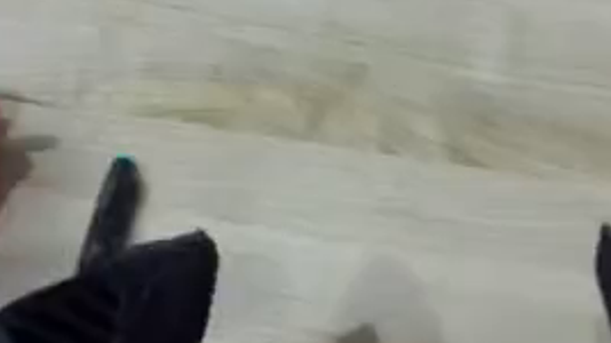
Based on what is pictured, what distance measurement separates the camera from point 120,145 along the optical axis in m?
0.423

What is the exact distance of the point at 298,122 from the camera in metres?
0.416

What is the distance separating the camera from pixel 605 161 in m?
0.392

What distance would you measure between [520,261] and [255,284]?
0.124 metres

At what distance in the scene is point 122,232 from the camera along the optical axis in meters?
0.403

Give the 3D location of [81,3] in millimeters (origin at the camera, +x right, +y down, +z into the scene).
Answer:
(-114, -87, 451)

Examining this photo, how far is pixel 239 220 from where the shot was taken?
0.403 m

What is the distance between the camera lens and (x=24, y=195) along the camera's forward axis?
419 mm

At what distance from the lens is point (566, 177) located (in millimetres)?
392

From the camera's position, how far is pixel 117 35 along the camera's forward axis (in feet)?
1.453

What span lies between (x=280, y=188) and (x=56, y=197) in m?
0.107

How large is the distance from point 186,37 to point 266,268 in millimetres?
129

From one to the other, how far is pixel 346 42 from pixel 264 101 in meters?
0.052

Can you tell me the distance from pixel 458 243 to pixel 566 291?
54mm

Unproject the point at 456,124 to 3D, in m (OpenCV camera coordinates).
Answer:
(0.074, -0.023, 0.407)

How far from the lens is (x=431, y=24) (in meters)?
0.426

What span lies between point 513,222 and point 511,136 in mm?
44

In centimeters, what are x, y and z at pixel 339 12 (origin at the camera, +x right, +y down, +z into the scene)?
(1.8, -8.2, 43.4)
